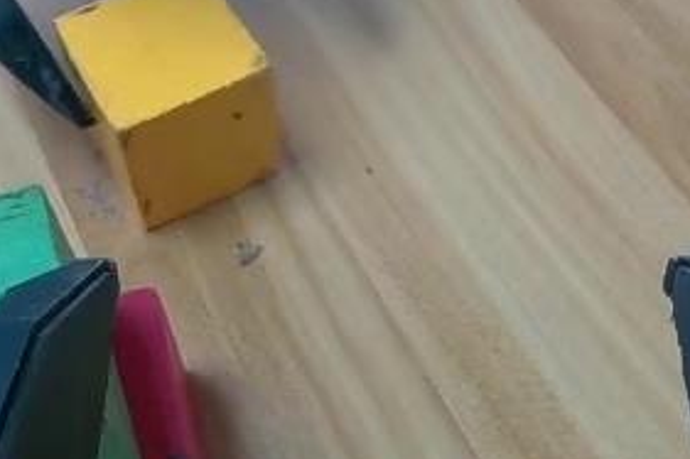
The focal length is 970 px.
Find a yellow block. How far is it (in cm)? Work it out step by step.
Position in the image: (175, 74)
Edges: (100, 124), (264, 58)
Size in pixels = sqrt((264 - 100)^2 + (124 - 58)^2) = 177 px
Real size: about 4.0 cm
Depth = focal length * real size / size in pixels = 970 * 4.0 / 177 = 21.9 cm
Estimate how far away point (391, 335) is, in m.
0.226
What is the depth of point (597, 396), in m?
0.215
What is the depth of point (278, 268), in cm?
23.8
